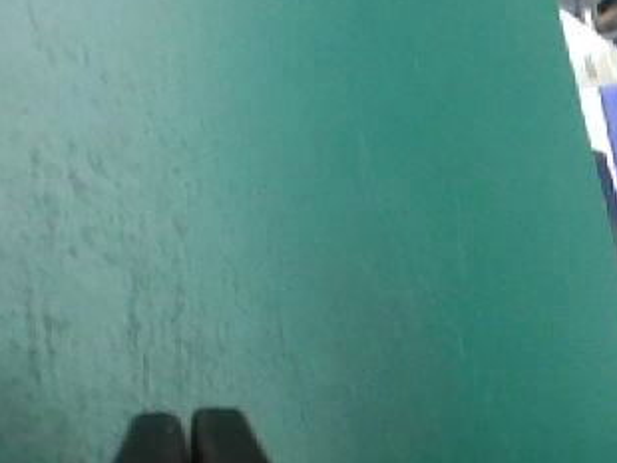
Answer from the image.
> Which has the larger depth value, pixel 548,360 or pixel 307,241? Reply in plain English.
My answer is pixel 548,360.
> Tell me which of pixel 496,179 and pixel 363,314 sits nearer to the lens. Reply in plain English.
Pixel 363,314 is in front.
> How far off is pixel 305,458 from whoever took this picture? Reply in plain English.
The depth is 463 millimeters.
> Would you say pixel 164,116 is behind pixel 379,26, depth-wise, from the camera's view? (Y/N)
N.
> What distance separates pixel 548,360 from pixel 496,179? Reply in plain English.
My estimate is 139 millimeters.
